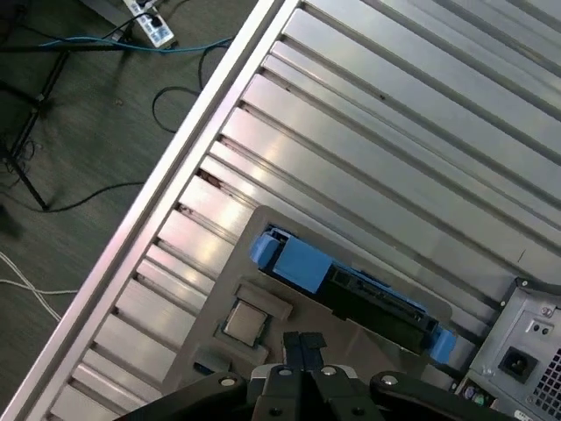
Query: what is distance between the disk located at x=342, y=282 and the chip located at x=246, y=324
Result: roughly 0.163 metres
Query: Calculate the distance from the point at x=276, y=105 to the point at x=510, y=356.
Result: It's about 0.322 metres.
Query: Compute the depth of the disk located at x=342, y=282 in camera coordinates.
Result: It's about 0.189 metres away.
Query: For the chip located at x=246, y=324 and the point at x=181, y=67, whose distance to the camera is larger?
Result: The more distant is the point at x=181, y=67.
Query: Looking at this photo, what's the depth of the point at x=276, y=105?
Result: Roughly 0.351 metres.
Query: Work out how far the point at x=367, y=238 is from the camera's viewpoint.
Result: Roughly 0.346 metres.
